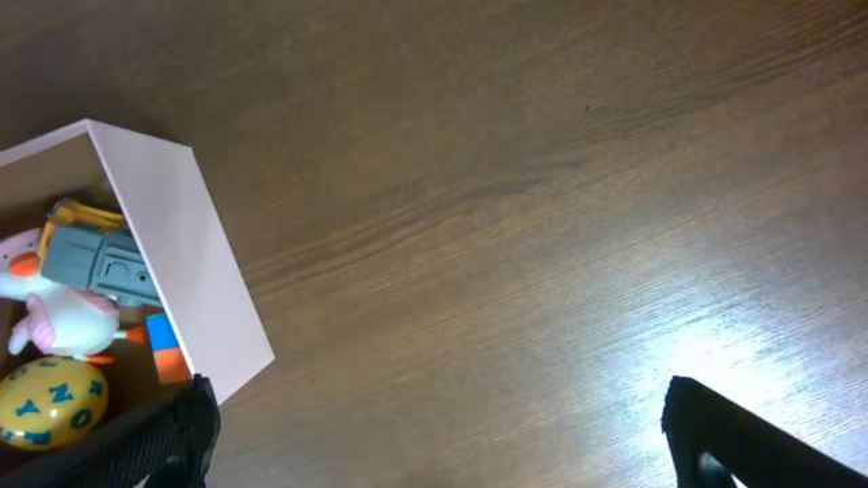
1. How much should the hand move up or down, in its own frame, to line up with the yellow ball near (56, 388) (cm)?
You'd move 14.9 centimetres down.
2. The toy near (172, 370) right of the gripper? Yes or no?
no
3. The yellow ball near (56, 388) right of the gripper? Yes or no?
no
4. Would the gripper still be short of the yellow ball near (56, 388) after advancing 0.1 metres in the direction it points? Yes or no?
yes
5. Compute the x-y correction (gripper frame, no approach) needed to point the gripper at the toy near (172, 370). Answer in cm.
The gripper should go 18.3 centimetres left and 14.0 centimetres down.
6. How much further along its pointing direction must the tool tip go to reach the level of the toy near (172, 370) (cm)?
I'd say 17.1 centimetres.
